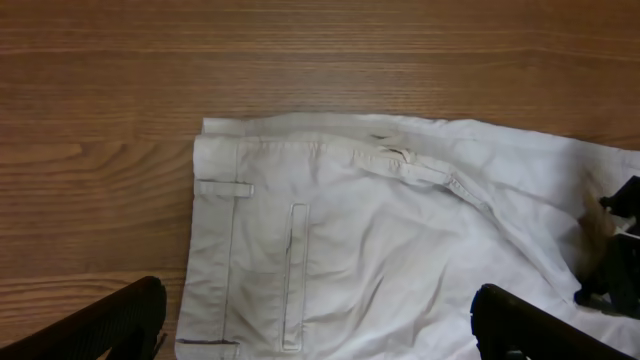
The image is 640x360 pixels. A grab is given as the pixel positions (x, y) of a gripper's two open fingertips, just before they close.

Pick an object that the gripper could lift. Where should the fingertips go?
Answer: [[401, 192], [410, 147]]

